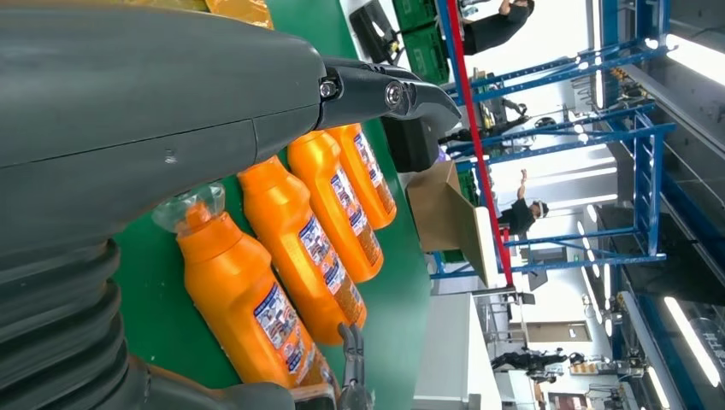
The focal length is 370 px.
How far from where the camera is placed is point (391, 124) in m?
0.95

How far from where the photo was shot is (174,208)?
311 mm
